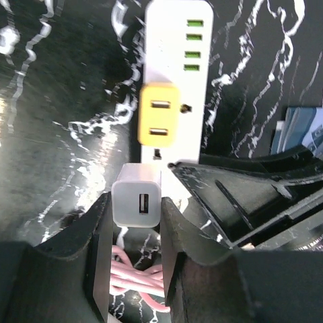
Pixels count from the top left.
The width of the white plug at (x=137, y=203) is 2.6 centimeters.
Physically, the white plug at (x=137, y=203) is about 3.7 centimeters in length.
